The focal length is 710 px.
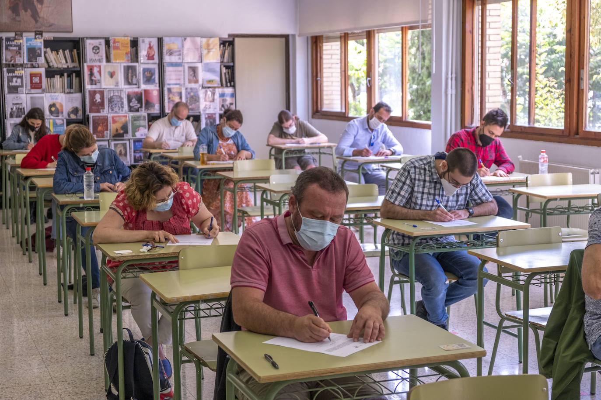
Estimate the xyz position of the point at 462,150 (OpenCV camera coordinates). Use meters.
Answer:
(0.89, -0.28, 3.90)

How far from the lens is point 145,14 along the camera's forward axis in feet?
34.8

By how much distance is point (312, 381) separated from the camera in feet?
7.10

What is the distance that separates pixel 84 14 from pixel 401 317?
30.4 feet

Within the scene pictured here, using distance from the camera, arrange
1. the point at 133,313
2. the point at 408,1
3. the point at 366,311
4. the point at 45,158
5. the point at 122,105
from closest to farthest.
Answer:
the point at 366,311 < the point at 133,313 < the point at 45,158 < the point at 408,1 < the point at 122,105

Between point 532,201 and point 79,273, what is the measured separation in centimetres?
358

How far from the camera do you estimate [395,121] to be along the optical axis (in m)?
9.48

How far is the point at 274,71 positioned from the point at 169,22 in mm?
1927

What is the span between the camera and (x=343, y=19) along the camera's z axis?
10.3m

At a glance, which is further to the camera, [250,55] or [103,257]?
[250,55]

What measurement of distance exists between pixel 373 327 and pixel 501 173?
397cm

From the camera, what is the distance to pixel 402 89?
30.4 feet

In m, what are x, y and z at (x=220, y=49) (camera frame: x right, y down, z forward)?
(-1.23, -2.32, 10.86)

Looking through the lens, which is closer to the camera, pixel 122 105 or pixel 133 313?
pixel 133 313

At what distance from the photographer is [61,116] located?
10.1 m

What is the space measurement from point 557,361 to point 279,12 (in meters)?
9.78

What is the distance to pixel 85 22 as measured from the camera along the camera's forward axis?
1027 centimetres

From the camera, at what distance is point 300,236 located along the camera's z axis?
7.25ft

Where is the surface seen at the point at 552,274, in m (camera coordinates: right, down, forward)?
(1.13, 0.34, 3.18)

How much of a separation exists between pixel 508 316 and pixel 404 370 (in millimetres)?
640

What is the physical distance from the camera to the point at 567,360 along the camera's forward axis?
2.40 meters

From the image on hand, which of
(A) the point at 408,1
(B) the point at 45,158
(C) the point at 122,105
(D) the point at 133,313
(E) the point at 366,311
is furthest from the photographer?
(C) the point at 122,105

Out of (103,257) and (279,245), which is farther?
(103,257)
